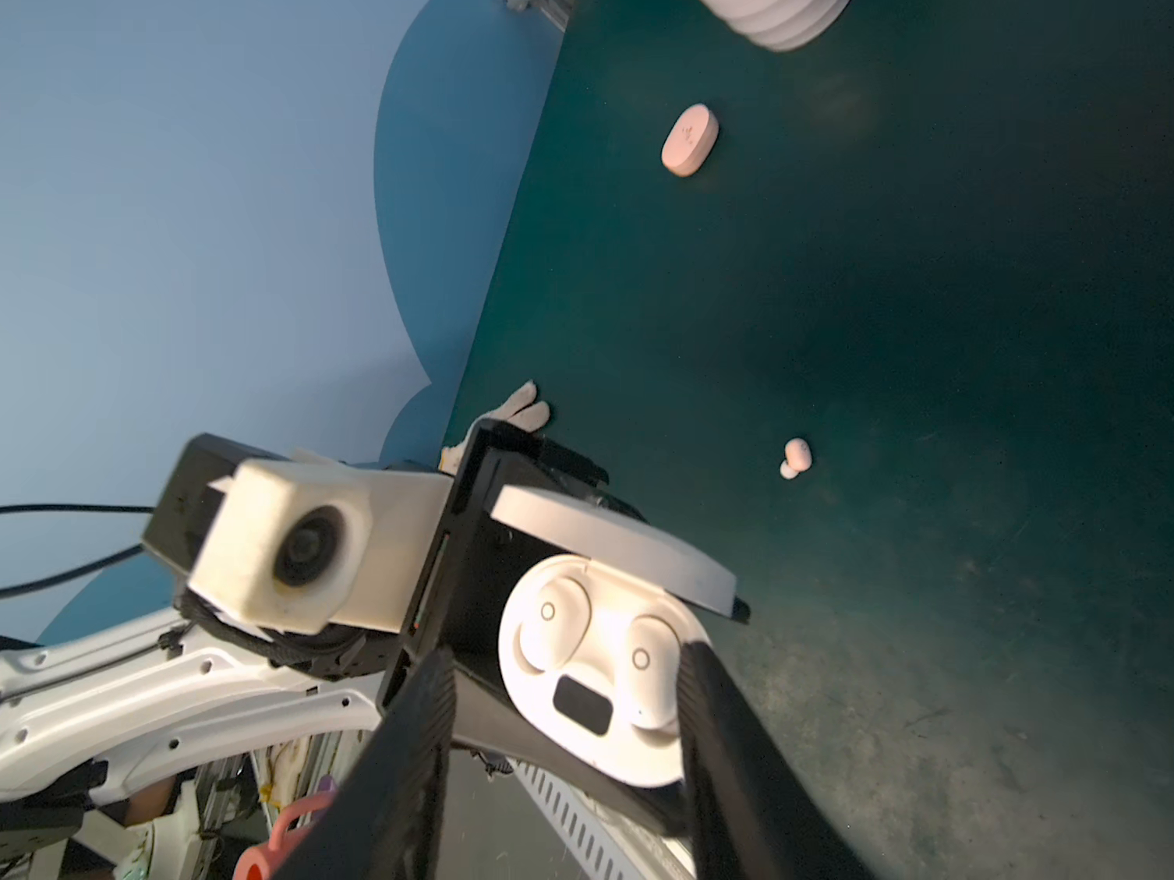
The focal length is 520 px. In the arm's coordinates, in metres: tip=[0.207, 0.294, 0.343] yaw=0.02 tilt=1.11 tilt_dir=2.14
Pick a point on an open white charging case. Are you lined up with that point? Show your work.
Open white charging case: at (613, 746)
Where the gripper would land if lowered vertically: (645, 659)
Error right in the picture ≈ -0.011 m
Error up in the picture ≈ -0.016 m
Picture right, in the arm's axes = (cos(yaw), sin(yaw)) = (cos(0.02), sin(0.02)) = (1.000, 0.020)
Picture up, in the arm's axes = (-sin(yaw), cos(yaw)) = (-0.020, 1.000)
Move = error right × picture right + error up × picture up = -0.011 × (1.000, 0.020) + (-0.016) × (-0.020, 1.000) = (-0.011, -0.016) m
New position = tip + move = (0.207, 0.294) + (-0.011, -0.016) = (0.196, 0.278) m
Distance to move = √((-0.011)² + (-0.016)²) = 0.019 m
Lined up (within 0.02 m)? 0.019 < 0.02, so yes
